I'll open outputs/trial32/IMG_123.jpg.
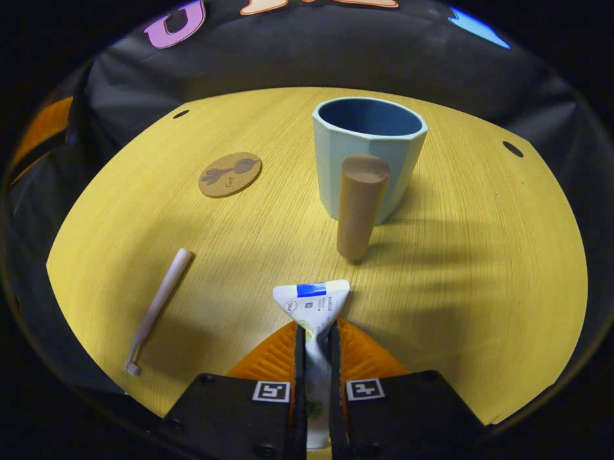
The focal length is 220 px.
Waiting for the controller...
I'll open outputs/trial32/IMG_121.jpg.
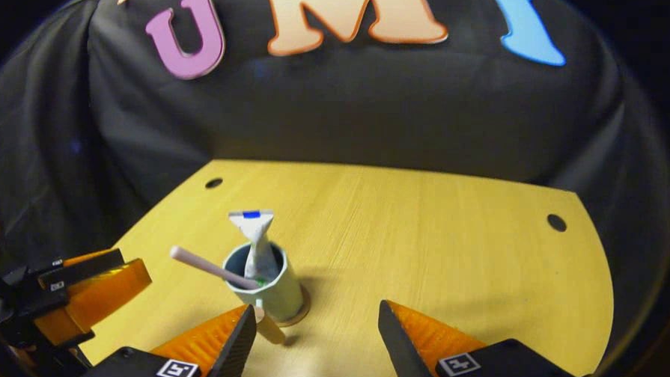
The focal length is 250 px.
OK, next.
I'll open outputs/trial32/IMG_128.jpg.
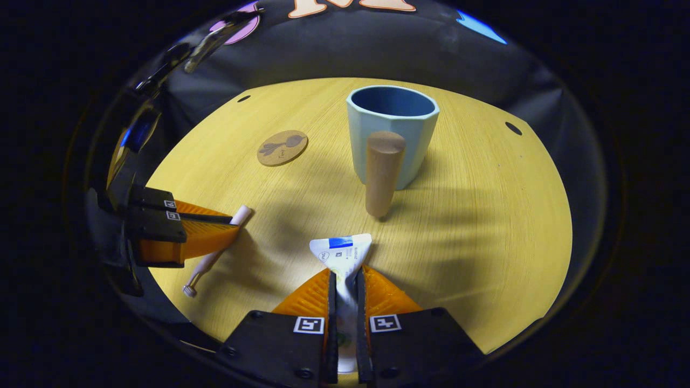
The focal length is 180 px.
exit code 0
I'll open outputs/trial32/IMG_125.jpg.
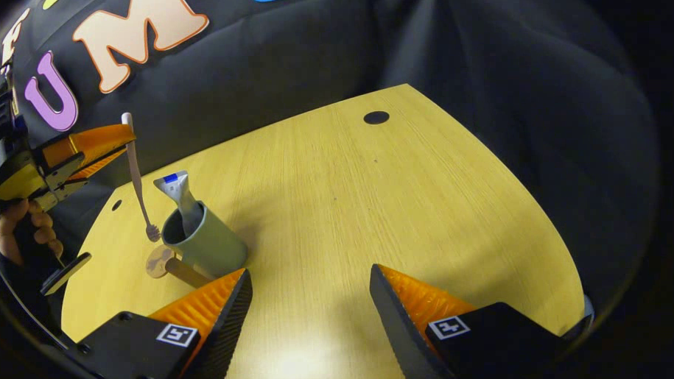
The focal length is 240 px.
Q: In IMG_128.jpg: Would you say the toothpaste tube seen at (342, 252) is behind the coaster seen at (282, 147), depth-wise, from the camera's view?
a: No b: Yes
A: a: No
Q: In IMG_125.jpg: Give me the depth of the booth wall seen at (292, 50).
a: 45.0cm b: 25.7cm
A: a: 45.0cm
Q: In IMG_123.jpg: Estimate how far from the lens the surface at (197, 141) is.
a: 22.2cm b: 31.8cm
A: b: 31.8cm
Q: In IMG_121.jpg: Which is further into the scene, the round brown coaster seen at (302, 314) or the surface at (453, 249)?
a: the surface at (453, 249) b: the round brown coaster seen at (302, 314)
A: a: the surface at (453, 249)
